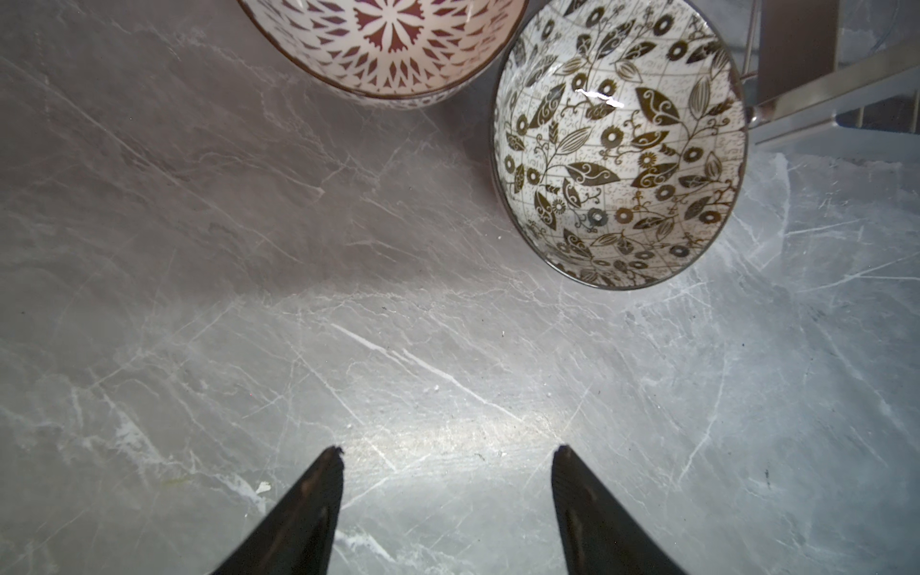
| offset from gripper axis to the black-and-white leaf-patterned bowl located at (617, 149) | Right by 93 mm; up by 69 mm. |
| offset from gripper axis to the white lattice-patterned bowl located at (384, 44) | Left by 32 mm; up by 114 mm. |
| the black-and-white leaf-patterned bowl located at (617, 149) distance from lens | 179 mm. |
